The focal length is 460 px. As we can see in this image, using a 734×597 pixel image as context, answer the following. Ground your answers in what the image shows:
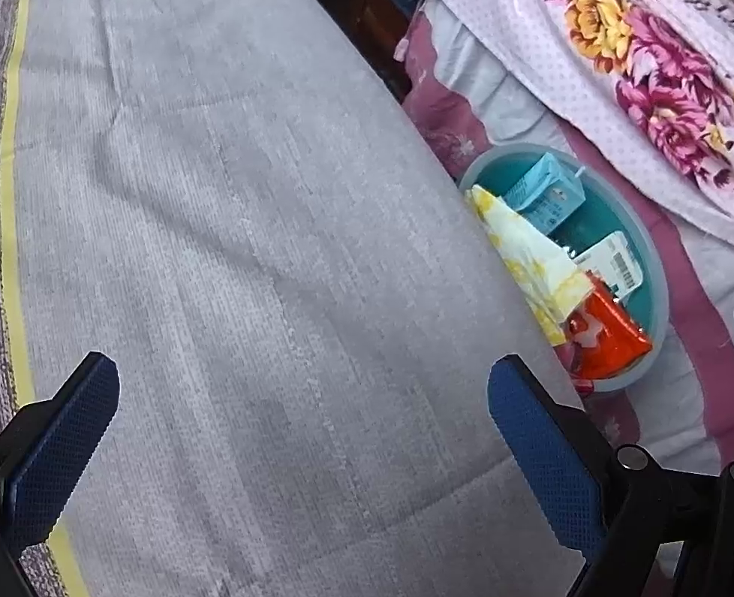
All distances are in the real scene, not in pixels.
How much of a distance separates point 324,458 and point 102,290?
128 millimetres

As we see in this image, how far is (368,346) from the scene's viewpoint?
0.713 ft

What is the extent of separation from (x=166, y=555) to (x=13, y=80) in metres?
0.31

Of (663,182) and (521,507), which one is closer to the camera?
(521,507)

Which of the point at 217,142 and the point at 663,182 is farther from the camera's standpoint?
the point at 663,182

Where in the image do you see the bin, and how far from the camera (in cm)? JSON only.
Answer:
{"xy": [650, 286], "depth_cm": 38.8}

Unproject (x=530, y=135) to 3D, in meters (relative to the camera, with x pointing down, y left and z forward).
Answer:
(-0.203, -0.219, 0.548)

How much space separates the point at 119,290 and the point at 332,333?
103mm

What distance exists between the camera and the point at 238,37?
0.29 meters

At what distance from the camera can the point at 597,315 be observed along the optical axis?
0.36 m

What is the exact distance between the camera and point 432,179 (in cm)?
27.1

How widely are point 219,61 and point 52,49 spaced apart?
13.2 centimetres

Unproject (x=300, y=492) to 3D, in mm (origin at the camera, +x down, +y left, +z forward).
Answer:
(83, 26, 183)

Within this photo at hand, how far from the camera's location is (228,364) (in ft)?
0.65

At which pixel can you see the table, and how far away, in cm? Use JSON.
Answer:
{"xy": [201, 194], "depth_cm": 22.6}

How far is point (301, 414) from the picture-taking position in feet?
0.65

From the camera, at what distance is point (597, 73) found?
0.40 meters

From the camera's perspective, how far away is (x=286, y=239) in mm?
230

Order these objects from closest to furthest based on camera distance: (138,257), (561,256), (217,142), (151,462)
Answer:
(151,462) < (138,257) < (217,142) < (561,256)
